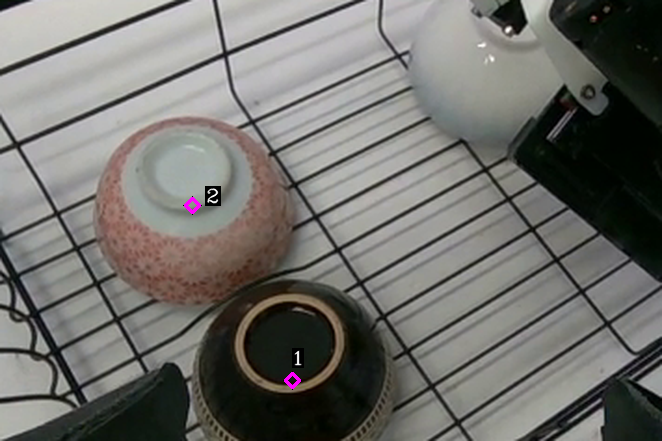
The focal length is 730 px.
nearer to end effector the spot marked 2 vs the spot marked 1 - The spot marked 1
